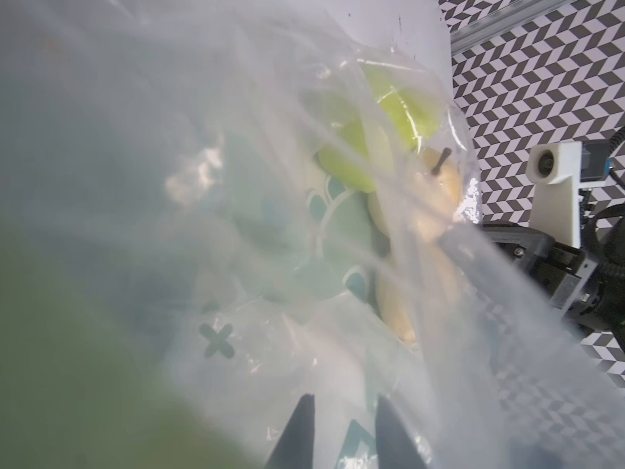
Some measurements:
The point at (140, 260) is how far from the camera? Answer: 101 mm
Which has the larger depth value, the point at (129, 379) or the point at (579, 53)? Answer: The point at (579, 53)
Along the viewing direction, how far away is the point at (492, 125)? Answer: 597 mm
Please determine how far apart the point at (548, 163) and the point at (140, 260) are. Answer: 299 mm
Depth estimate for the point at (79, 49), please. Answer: 91 mm
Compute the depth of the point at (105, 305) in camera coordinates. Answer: 93 mm
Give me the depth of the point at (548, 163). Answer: 218 mm
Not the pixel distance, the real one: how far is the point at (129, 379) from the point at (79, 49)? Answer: 106 mm
